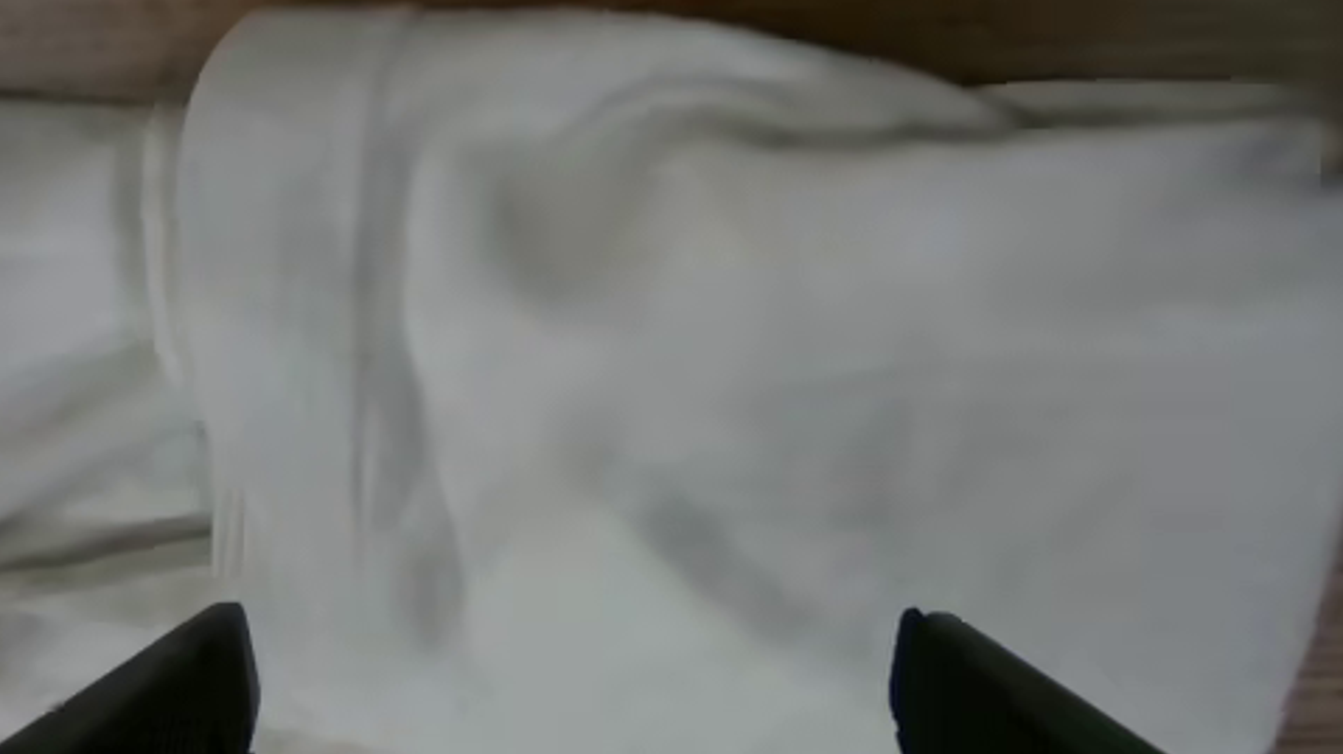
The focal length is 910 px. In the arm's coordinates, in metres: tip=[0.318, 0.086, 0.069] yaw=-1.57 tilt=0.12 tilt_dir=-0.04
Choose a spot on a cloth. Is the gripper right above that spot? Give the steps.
Cloth: pixel (693, 343)
Spot straight below the gripper: (594, 395)
Offset right in the picture ~ 0.017 m
Offset up in the picture ~ 0.010 m
Picture right, in the arm's axes = (cos(yaw), sin(yaw)) = (cos(-1.57), sin(-1.57)) = (0.001, -1.000)
Picture up, in the arm's axes = (-sin(yaw), cos(yaw)) = (1.000, 0.001)
Move = offset right * picture right + offset up * picture up = 0.017 * (0.001, -1.000) + 0.010 * (1.000, 0.001) = (0.010, -0.017) m
Goal = tip + move = (0.318, 0.086) + (0.010, -0.017) = (0.328, 0.069) m
Length of the move = sqrt(0.010**2 + (-0.017)**2) = 0.01972 m
Lined up (within 0.02 m)? 0.01972 < 0.02, so yes
